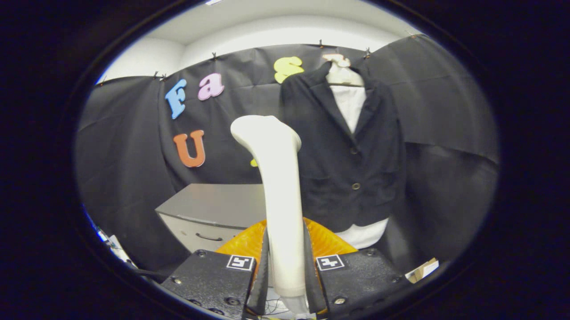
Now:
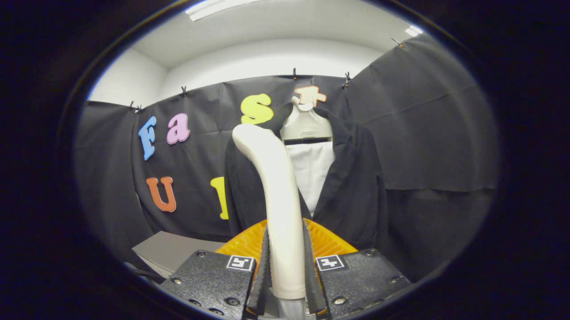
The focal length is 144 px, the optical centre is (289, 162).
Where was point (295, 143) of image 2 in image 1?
[337, 85]
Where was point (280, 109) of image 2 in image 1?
[322, 65]
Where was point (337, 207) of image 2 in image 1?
[370, 134]
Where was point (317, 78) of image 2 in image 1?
[341, 48]
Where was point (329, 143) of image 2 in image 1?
[362, 88]
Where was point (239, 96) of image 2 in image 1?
[271, 58]
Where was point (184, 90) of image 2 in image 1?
[214, 55]
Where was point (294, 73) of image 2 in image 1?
[320, 43]
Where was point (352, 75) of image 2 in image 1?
[372, 50]
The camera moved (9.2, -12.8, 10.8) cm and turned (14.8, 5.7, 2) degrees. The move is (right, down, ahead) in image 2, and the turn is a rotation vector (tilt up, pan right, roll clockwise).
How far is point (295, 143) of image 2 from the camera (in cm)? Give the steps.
Same point in image 1: (337, 85)
Lens distortion: too large to triangulate
Depth by eye ≈ 34.2 cm
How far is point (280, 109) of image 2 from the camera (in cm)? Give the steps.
Same point in image 1: (322, 65)
Lens distortion: too large to triangulate
Depth by eye ≈ 36.9 cm
